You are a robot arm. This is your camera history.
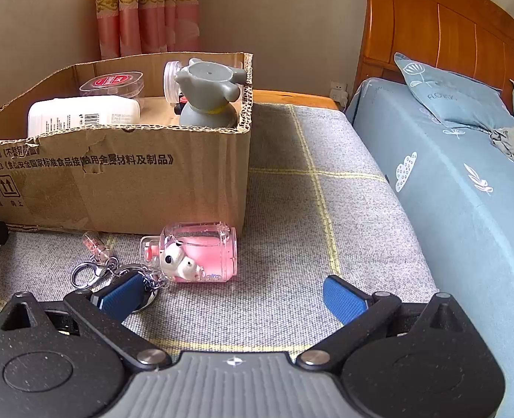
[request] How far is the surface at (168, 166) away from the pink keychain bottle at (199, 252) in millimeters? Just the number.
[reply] 46
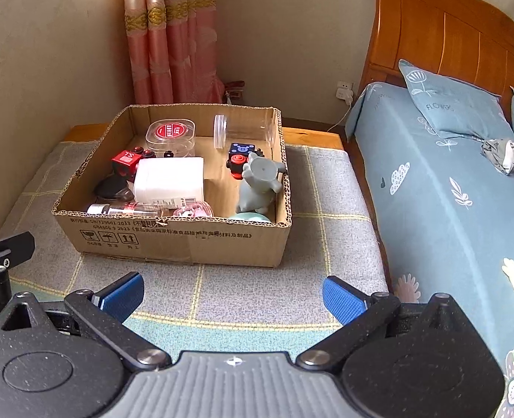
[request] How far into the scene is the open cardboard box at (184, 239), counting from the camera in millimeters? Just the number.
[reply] 267
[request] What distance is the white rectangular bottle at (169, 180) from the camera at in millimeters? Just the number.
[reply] 300
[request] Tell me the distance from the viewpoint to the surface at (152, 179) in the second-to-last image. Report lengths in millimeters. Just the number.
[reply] 136
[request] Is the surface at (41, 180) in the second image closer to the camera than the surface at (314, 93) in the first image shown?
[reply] Yes
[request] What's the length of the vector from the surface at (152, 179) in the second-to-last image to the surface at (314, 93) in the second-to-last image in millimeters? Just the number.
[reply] 1334
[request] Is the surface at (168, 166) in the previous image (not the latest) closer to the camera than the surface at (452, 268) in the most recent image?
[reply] Yes
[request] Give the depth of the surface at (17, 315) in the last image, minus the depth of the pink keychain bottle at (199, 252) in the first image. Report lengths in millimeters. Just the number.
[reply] -76
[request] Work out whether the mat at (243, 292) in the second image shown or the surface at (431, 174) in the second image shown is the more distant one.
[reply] surface at (431, 174) in the second image shown
